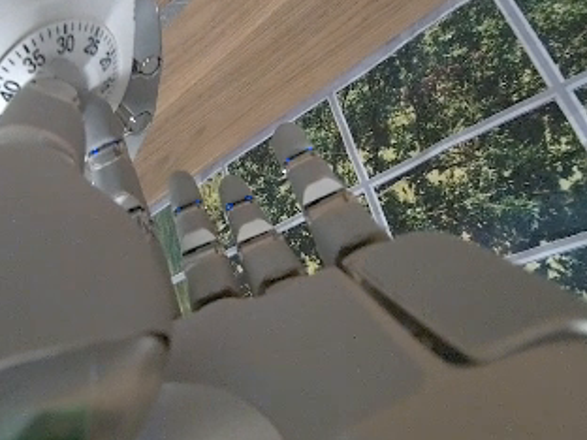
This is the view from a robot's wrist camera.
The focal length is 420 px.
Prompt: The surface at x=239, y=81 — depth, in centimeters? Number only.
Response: 54.7

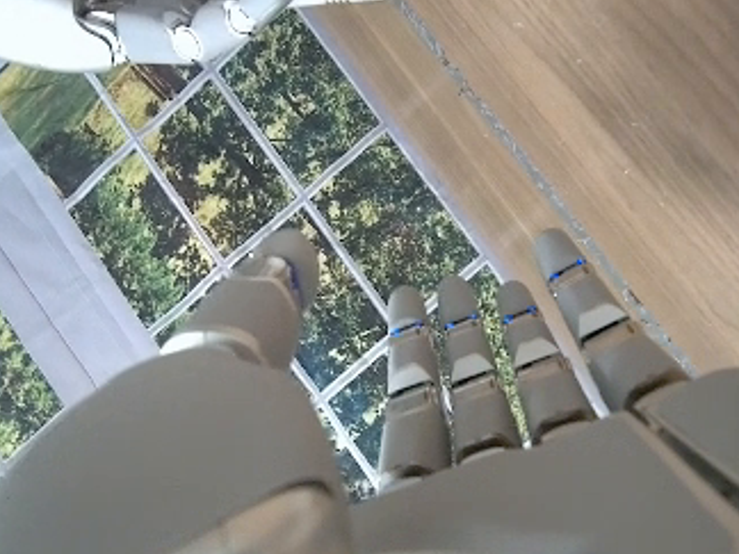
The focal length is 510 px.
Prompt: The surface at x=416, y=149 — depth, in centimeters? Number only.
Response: 63.6

